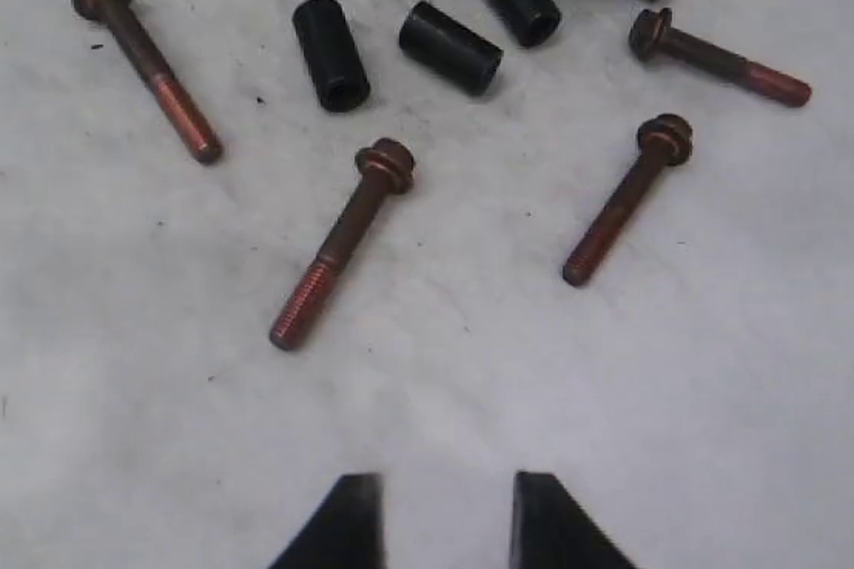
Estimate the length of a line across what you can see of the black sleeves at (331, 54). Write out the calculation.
Physical size ≈ 1.8 cm
Opposite edges: (306, 63), (356, 46)
Size in the image = sqrt((356 - 306)^2 + (63 - 46)^2) = 53 px
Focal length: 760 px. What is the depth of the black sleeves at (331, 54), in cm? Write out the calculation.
Depth = focal length * physical size / size in the image = 760 * 1.8 / 53 = 25.8 cm
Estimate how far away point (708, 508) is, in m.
0.229
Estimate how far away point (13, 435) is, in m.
0.198
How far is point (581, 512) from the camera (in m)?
0.103
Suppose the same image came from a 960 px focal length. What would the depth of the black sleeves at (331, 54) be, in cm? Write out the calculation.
Depth = focal length * physical size / size in the image = 960 * 1.8 / 53 = 32.6 cm
